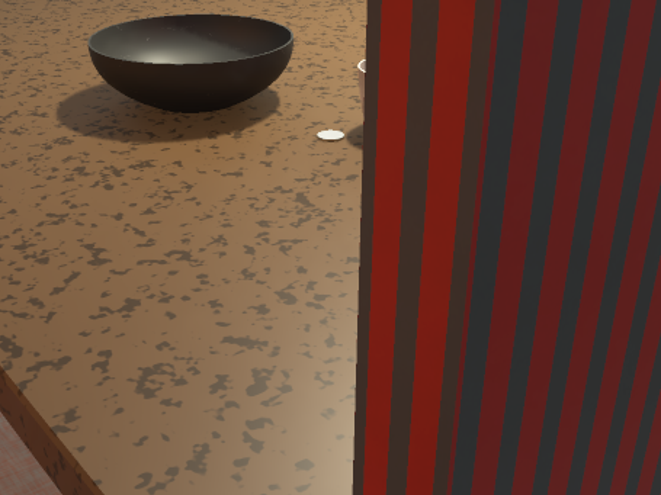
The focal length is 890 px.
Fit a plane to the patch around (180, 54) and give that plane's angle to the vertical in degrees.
46

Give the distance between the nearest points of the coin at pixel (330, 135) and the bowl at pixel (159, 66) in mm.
61

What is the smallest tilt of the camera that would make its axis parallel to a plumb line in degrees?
63

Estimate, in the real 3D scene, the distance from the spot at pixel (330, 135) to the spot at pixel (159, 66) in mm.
127

